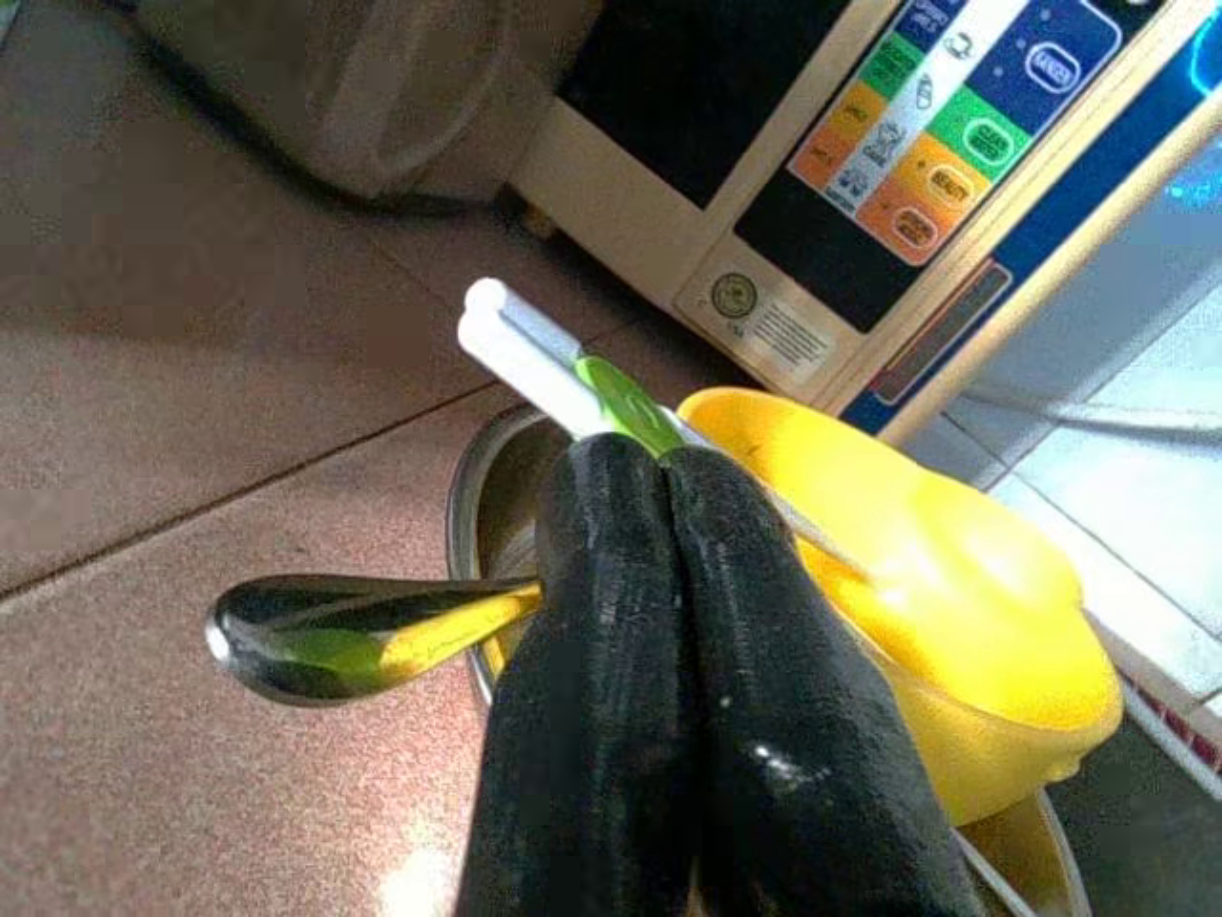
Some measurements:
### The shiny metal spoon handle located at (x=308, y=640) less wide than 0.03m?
yes

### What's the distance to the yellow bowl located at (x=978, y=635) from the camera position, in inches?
7.8in

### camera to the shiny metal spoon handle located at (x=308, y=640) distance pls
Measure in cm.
7.7cm

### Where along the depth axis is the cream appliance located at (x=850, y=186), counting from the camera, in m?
0.291m

